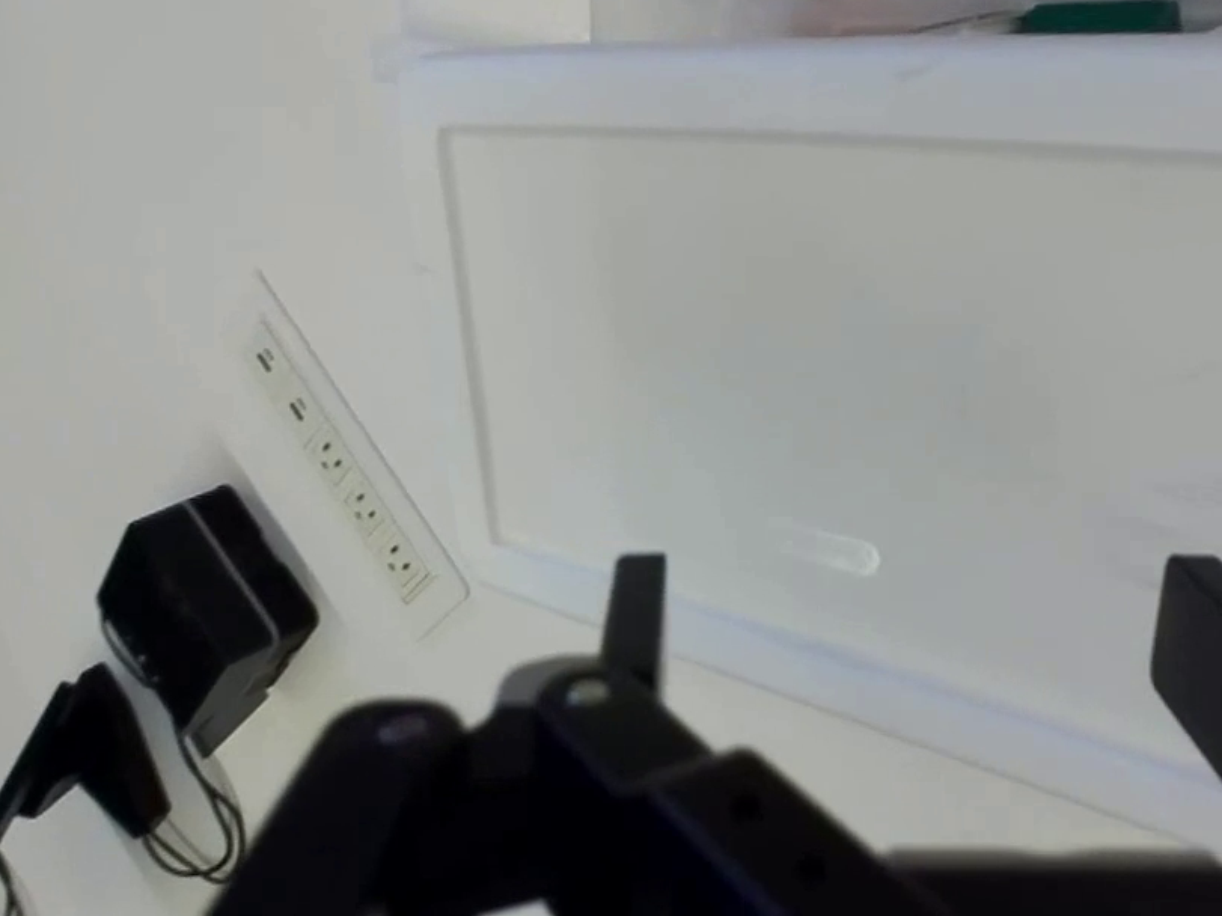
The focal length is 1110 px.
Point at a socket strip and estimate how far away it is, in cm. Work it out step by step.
Position in the image: (284, 369)
Edges: (253, 323), (445, 615)
Apparent size = sqrt((445 - 253)**2 + (615 - 323)**2) = 349 px
Real size ~ 22.1 cm
Depth = focal length * real size / apparent size = 1110 * 22.1 / 349 = 70.3 cm
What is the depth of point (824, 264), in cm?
31.2
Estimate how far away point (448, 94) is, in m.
0.373
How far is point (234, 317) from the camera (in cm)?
70.7
